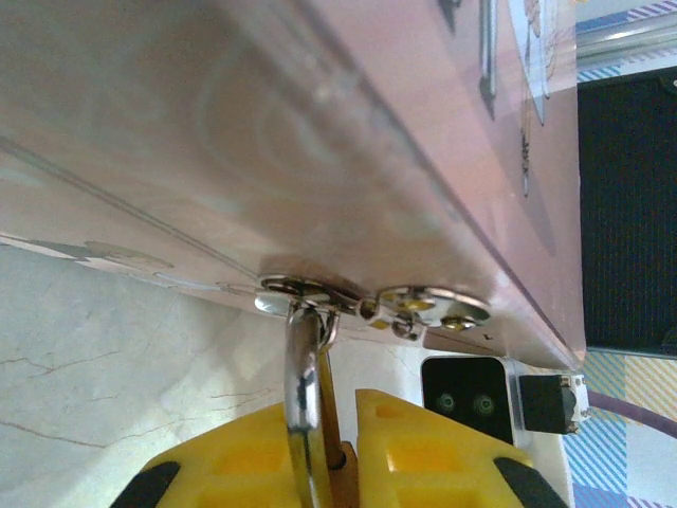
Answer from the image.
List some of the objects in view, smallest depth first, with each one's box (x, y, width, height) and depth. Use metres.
plaid cloth: [565, 352, 112, 156]; 0.536 m
plaid cloth: [575, 0, 102, 83]; 0.616 m
metal tube: [577, 13, 100, 58]; 0.637 m

